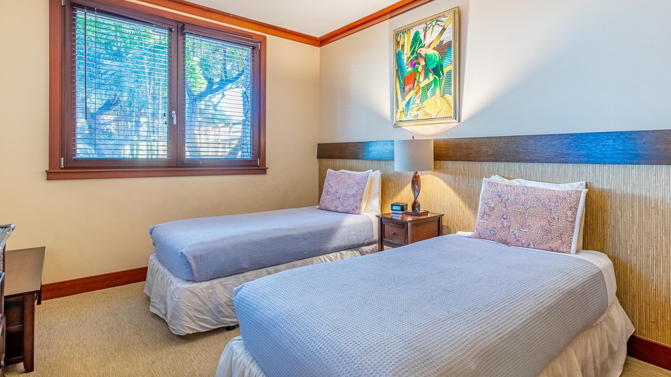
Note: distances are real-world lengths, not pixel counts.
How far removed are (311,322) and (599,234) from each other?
1.95 m

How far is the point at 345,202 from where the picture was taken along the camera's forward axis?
340 centimetres

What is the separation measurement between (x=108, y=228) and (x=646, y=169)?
12.6ft

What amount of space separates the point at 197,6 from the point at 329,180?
6.69 feet

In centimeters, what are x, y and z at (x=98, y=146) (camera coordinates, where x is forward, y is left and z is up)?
(306, 195, 34)

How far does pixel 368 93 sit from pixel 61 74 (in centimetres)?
259

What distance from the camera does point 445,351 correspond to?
1.06 meters

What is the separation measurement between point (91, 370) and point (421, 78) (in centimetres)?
304

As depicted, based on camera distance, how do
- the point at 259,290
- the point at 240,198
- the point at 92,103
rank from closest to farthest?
the point at 259,290 → the point at 92,103 → the point at 240,198

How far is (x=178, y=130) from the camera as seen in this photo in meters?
3.44

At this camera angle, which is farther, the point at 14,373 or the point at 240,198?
the point at 240,198

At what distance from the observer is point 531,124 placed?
2497 millimetres

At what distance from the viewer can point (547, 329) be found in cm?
136

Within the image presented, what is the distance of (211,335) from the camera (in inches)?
92.6

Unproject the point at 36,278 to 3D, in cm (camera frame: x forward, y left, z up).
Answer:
(199, 160, -49)

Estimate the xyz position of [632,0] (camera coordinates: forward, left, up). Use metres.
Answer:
(2.03, -1.66, 1.05)

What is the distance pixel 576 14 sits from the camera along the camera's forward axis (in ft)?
7.37

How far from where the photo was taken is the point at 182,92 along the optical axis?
11.3 feet

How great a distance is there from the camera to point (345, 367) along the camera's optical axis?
3.36 ft

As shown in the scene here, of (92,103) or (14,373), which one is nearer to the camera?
(14,373)

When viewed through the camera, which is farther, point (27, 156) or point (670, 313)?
point (27, 156)

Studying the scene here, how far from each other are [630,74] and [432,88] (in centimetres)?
135

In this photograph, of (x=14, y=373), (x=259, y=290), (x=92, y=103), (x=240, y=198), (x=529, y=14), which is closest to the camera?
(x=259, y=290)
